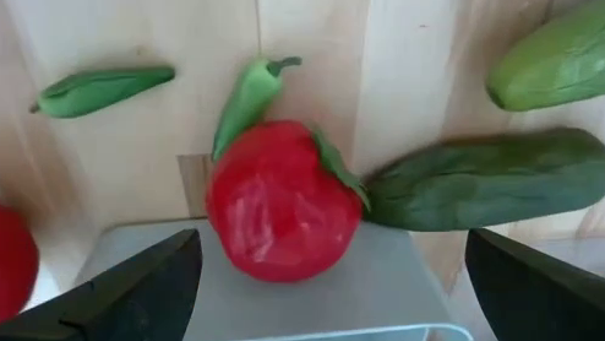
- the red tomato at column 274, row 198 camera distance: 0.144 metres
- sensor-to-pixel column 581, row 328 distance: 0.068 metres
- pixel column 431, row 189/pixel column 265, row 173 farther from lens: pixel column 431, row 189
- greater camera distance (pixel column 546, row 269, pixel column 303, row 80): pixel column 303, row 80
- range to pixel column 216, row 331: 0.155 metres
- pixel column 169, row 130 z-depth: 0.184 metres
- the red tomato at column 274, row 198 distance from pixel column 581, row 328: 0.097 metres
